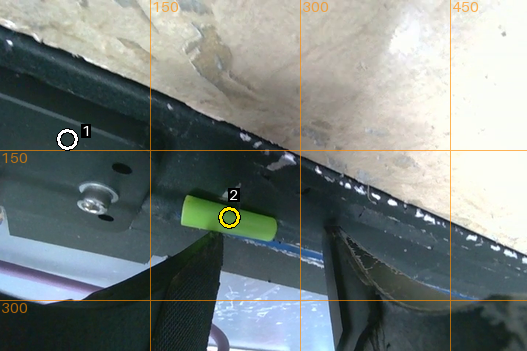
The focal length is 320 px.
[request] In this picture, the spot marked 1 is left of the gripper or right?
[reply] I'm going with left.
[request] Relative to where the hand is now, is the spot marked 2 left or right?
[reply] Left, no doubt.
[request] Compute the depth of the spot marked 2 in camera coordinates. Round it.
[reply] Depth: 5 inches.
